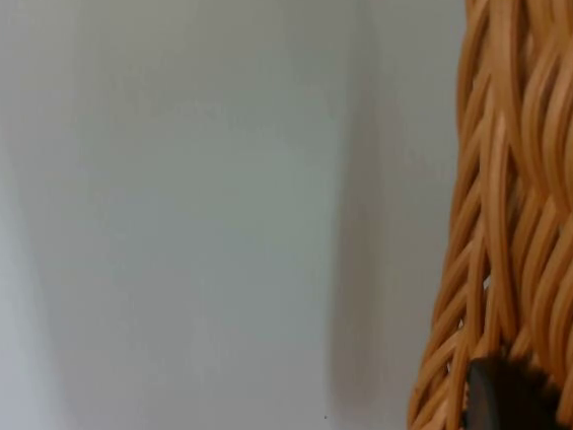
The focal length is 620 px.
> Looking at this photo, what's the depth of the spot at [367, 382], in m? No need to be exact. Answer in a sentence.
The camera is 0.29 metres from the spot at [367, 382].
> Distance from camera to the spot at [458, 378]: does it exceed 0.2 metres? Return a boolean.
False
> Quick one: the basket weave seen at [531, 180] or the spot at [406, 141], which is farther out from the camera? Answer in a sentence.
That's the spot at [406, 141].
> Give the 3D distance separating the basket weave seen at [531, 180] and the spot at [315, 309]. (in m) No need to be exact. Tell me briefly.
About 0.15 metres apart.
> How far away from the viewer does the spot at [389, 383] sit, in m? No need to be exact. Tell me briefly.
Depth: 0.29 metres.
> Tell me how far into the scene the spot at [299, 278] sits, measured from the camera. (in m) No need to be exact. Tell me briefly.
Depth: 0.25 metres.
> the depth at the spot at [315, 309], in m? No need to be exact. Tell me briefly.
Estimated at 0.26 metres.
